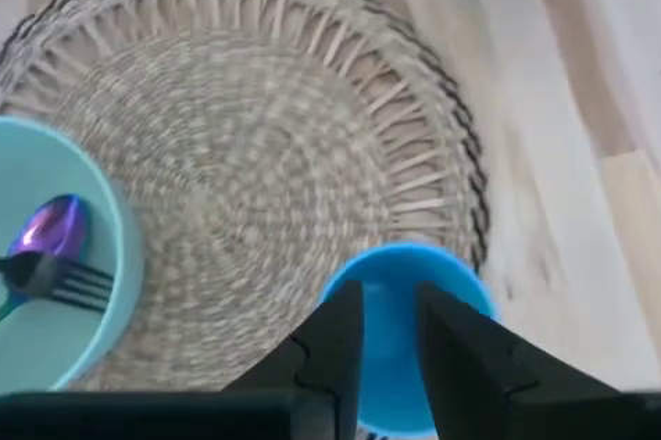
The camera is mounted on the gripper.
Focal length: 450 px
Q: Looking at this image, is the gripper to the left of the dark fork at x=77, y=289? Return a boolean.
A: false
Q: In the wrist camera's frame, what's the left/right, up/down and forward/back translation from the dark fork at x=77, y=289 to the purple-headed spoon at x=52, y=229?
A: left: 1.1 cm; up: 3.6 cm; back: 0.6 cm
